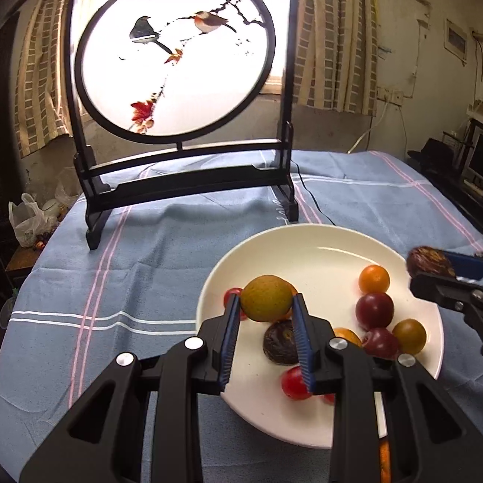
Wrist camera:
Prompt: Suppose the image were accidentally flipped top-to-bottom. On which side of centre would the black stand at (101, 198) then be, right or left?
Response: Left.

Prompt: Asked which side of the dark brown fruit at (424, 259) the yellow-green round fruit at (267, 297) is on, which answer would be the truth, left or right?
Response: Left.

Prompt: The arm must reach the yellow-green round fruit at (267, 297), starting from the dark brown fruit at (424, 259); which direction across the image is that, left or right?
Response: Left.

